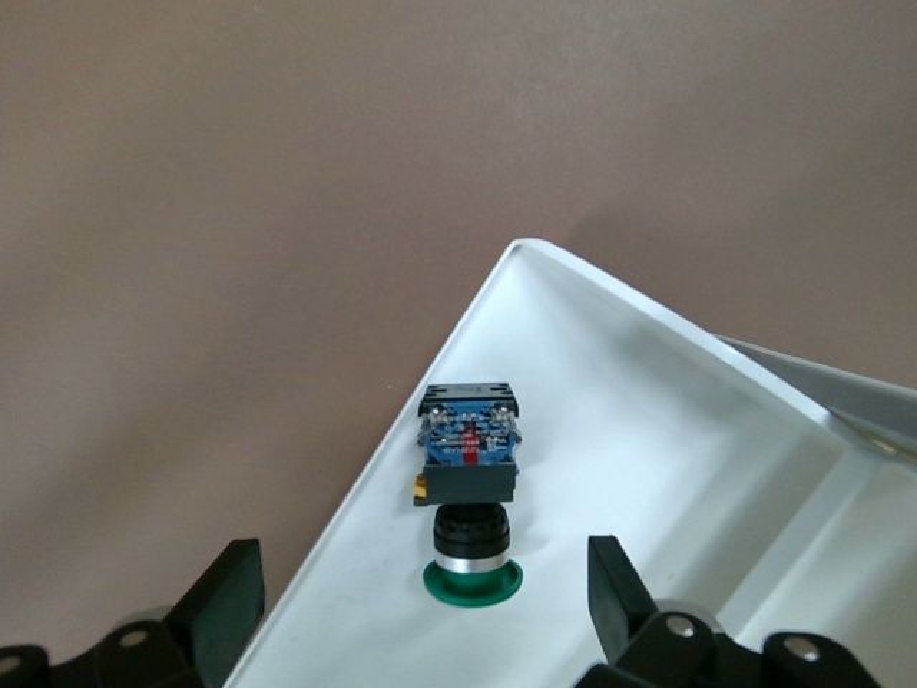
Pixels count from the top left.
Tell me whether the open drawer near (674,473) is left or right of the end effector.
right
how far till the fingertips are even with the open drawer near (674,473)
2.6 in
